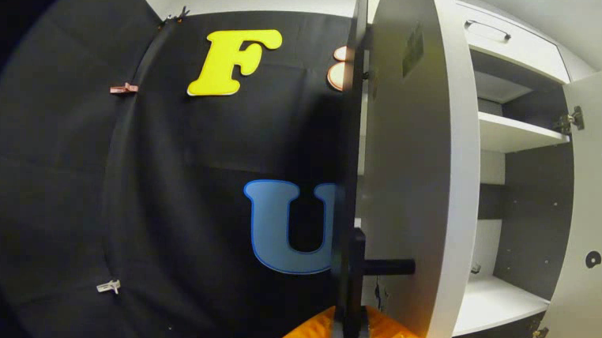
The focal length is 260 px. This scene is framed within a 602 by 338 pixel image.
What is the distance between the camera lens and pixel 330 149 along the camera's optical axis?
70.6 centimetres

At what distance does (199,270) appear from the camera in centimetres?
66.2

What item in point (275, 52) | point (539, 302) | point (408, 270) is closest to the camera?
point (408, 270)

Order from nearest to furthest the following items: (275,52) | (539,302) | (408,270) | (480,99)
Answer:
1. (408,270)
2. (539,302)
3. (480,99)
4. (275,52)

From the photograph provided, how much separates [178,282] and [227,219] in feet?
0.978

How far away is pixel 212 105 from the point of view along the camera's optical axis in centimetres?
71.9

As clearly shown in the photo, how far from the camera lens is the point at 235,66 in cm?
74.2

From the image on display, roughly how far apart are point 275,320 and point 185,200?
0.487m

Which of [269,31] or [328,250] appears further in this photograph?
[269,31]

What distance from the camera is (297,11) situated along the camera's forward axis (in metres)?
0.776

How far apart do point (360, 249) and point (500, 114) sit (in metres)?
0.794

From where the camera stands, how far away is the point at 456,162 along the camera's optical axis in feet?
0.302

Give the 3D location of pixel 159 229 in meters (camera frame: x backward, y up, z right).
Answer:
(-0.670, -0.193, -0.441)

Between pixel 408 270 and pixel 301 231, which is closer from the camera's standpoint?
pixel 408 270

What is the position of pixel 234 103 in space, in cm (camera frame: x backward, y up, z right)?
(-72.0, 22.1, -20.5)

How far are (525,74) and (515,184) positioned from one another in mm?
363

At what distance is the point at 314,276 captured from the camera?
66.4 cm

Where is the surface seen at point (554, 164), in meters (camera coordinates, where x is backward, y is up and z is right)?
(-0.369, 0.031, 0.588)

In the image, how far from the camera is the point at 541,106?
16.00 inches

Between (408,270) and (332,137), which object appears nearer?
(408,270)

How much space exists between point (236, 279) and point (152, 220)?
32.9cm

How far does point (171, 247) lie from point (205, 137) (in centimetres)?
38.6

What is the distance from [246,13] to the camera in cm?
77.0
